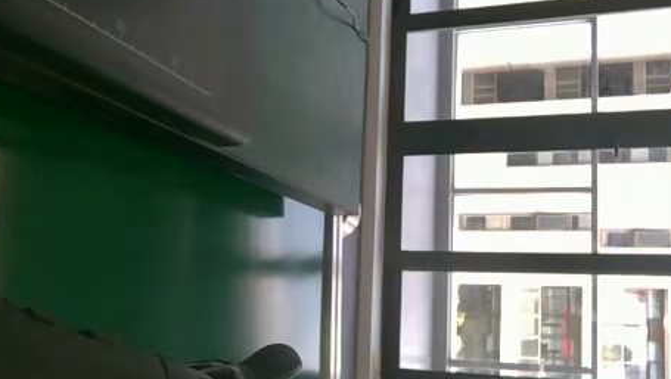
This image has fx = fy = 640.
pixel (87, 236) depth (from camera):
0.41 meters
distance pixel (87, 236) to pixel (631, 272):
2.43 meters
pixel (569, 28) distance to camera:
2.73 meters
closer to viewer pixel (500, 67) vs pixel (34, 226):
pixel (34, 226)
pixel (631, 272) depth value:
2.42 meters
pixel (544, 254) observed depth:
2.61 meters
